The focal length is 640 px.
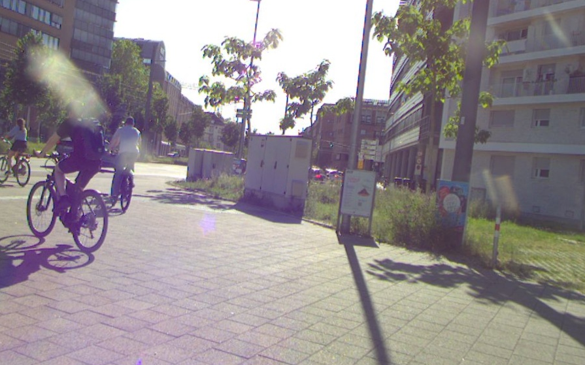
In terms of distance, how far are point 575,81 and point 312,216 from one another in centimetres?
3014

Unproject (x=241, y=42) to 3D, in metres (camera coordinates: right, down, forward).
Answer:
(-1.86, -4.83, 22.93)

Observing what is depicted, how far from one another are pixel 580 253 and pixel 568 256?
161 centimetres

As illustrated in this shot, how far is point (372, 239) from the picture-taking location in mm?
12640

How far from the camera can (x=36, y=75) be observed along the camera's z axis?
33698 mm

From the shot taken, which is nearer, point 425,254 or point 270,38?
point 425,254

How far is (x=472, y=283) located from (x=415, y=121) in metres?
52.3

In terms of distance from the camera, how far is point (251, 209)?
53.4ft

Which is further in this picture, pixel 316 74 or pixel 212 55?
pixel 316 74

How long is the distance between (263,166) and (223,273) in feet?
34.4

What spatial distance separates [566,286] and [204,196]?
453 inches

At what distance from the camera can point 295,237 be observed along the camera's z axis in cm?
1170

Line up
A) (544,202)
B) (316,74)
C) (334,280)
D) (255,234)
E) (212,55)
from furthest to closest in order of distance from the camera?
(544,202) > (316,74) > (212,55) > (255,234) > (334,280)

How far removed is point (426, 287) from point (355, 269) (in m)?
1.06

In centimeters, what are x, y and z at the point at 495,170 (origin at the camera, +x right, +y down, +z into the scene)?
(1395, -82, 4731)

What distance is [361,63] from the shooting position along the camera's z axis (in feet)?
42.9

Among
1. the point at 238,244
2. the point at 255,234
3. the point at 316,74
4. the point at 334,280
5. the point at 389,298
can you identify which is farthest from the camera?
the point at 316,74

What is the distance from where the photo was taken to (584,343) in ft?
20.7

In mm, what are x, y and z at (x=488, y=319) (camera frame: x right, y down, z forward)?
(1915, 1308, 6757)

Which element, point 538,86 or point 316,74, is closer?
point 316,74

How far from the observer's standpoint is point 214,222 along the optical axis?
41.2ft

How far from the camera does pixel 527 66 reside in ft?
148

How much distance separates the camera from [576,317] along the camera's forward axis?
742cm
